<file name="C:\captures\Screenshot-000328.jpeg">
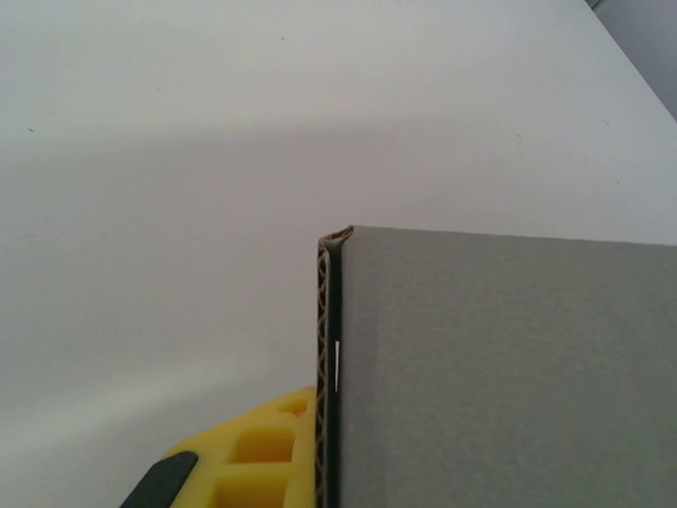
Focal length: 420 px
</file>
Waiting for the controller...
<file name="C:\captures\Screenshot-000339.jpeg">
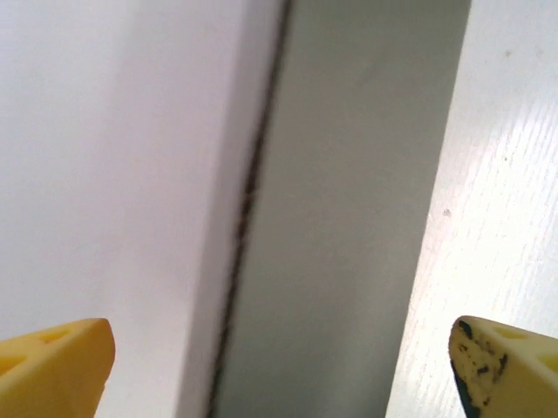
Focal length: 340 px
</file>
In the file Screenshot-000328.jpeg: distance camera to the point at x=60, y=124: 23.9cm
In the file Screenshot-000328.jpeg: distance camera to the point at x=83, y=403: 18.8cm
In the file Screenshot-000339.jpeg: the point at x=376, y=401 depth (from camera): 17.5cm
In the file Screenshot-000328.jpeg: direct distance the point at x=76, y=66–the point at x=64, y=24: 3.6cm
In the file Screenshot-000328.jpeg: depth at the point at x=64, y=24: 26.9cm
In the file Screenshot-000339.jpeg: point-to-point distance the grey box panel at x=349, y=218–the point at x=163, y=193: 9.8cm
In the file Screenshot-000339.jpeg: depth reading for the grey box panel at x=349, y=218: 17.1cm
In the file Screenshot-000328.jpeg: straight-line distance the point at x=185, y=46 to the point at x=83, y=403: 24.5cm
